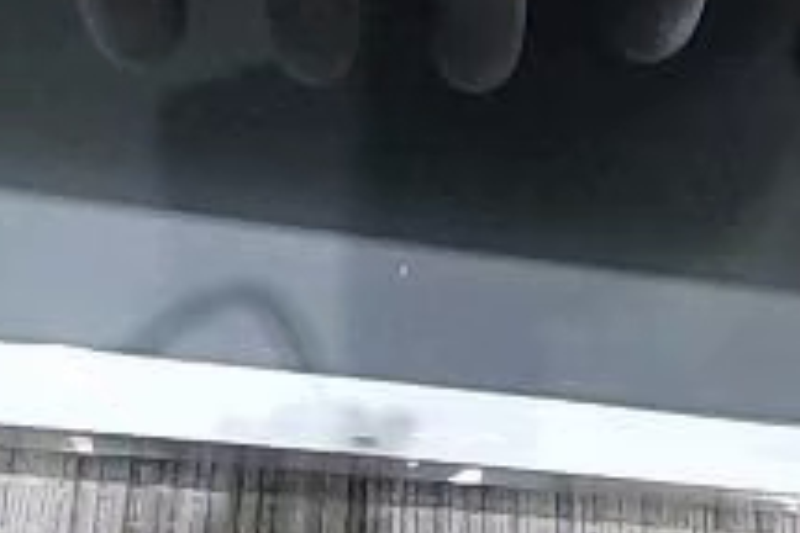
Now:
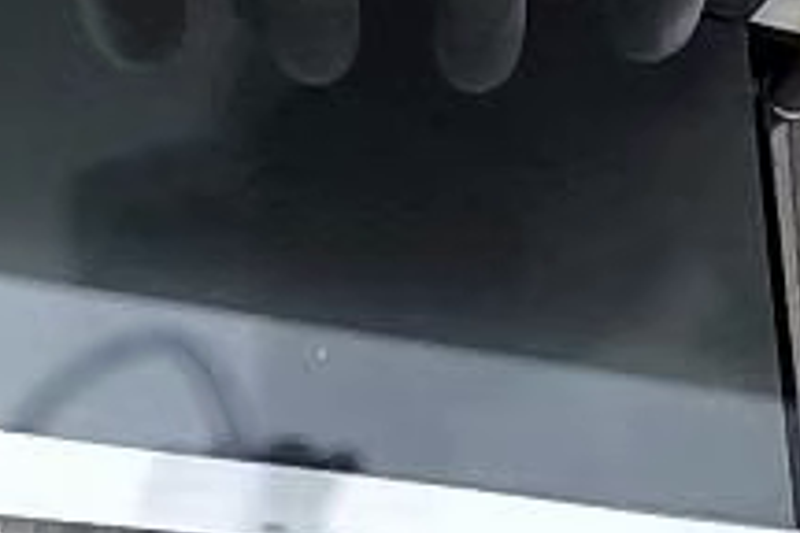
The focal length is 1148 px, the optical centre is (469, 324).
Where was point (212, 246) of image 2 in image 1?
[292, 166]
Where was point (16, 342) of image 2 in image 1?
[109, 267]
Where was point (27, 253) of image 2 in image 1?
[113, 179]
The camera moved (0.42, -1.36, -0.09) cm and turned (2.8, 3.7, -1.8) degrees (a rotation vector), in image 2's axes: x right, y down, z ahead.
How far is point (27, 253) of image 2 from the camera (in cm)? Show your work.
In image 1: (113, 179)
Lens distortion: small
With the camera's turn undone = (113, 179) rotated by (-2.8, -3.7, 1.8) degrees = (36, 221)
Shift in y = 221 - 253 = -32 px
Pixels from centre = 221 - 324 = -103 px
Depth = (focal length × move down - pixels from centre × move ahead) / shift = (1148 × (-1.36) - (-103) × (-0.09)) / (-32) = (-1561.28 - 9.27) / (-32) = -1570.55 / (-32) = 49.1 cm
